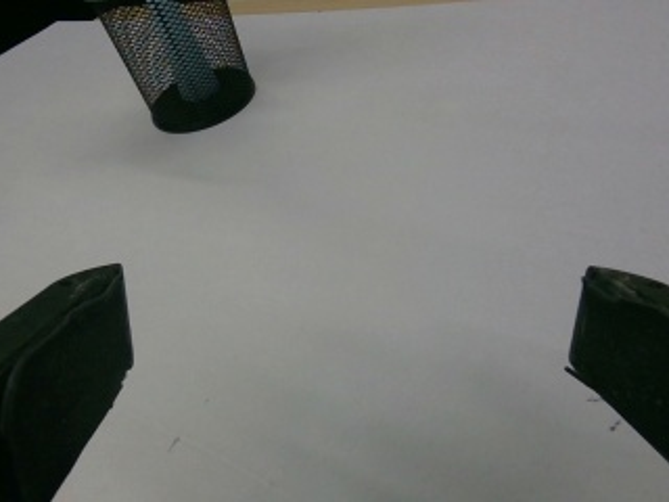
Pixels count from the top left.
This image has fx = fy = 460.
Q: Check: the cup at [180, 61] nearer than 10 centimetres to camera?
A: no
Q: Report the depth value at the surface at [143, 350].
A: 19.9 centimetres
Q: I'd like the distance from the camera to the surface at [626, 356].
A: 8.0 centimetres
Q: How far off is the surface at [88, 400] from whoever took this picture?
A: 6.4 centimetres
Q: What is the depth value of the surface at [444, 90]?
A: 29.3 centimetres
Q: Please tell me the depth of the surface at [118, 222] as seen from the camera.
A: 26.5 centimetres
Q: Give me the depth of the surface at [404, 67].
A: 32.2 centimetres
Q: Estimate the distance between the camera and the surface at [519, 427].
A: 15.2 centimetres
